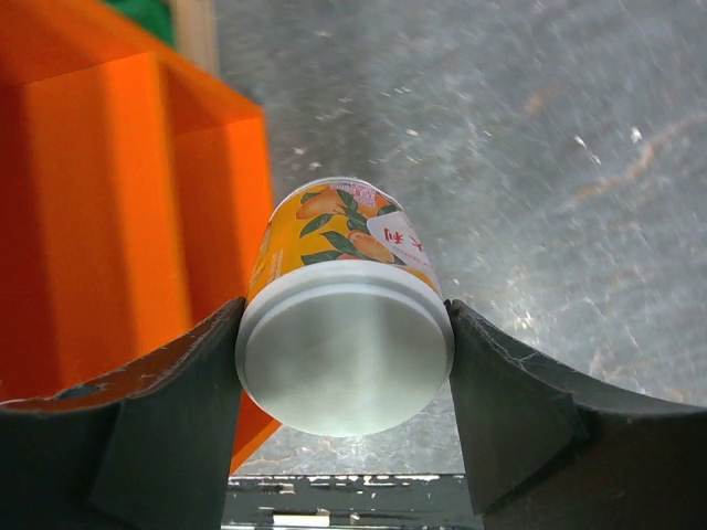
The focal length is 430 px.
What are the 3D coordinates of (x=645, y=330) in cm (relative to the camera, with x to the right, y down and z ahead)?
(27.6, 6.1, 40.4)

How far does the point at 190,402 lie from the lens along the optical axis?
89mm

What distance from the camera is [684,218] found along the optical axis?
391 millimetres

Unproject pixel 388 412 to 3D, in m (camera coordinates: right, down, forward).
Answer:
(0.011, 0.045, 0.134)

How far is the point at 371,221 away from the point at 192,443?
0.089 m

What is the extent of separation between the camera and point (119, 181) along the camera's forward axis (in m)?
0.307

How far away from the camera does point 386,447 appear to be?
47.4 centimetres

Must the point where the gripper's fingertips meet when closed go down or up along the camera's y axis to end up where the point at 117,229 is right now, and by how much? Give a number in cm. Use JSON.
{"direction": "up", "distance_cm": 4.4}

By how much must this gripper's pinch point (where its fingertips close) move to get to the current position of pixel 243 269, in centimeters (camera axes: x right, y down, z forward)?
(-12.0, -1.3, 32.9)

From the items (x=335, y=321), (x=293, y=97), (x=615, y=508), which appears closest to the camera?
(x=615, y=508)

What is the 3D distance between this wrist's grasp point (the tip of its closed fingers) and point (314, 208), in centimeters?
4.1

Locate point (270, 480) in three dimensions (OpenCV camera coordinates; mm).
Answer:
(-99, 256, 512)

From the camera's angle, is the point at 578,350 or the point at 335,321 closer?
the point at 335,321

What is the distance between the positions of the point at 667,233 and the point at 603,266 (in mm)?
62

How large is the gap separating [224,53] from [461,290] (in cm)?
38.1

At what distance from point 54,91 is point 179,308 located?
0.179 meters

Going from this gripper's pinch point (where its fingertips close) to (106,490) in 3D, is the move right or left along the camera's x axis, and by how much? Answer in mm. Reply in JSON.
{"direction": "left", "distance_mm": 34}

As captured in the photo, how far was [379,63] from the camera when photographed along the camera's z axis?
0.454m

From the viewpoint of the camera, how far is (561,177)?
41.5 centimetres

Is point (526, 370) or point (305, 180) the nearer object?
point (526, 370)

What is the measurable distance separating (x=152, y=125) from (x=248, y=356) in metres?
0.250

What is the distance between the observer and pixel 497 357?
9.5cm

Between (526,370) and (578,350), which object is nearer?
(526,370)

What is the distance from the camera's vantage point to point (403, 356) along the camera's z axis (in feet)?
0.406

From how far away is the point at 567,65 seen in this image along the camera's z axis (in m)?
0.409

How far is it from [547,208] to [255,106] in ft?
1.072

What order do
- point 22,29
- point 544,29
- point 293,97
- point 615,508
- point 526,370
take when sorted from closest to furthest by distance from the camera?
point 615,508
point 526,370
point 22,29
point 544,29
point 293,97
